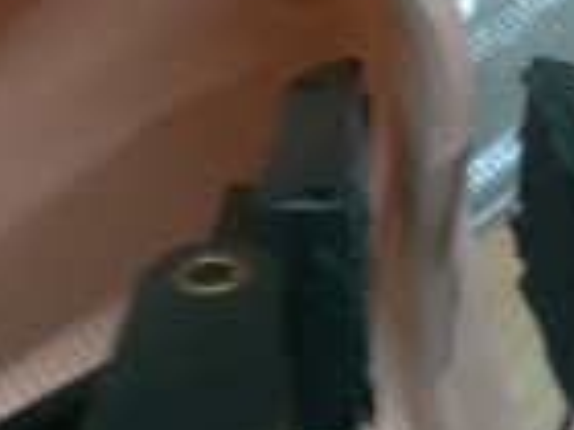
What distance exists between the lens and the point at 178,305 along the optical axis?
77 mm

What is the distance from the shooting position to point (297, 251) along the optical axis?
87 mm

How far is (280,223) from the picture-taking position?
86mm

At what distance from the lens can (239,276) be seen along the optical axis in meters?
0.081

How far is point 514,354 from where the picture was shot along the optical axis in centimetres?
33.2

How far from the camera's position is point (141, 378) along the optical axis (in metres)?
0.068

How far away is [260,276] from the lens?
0.080m
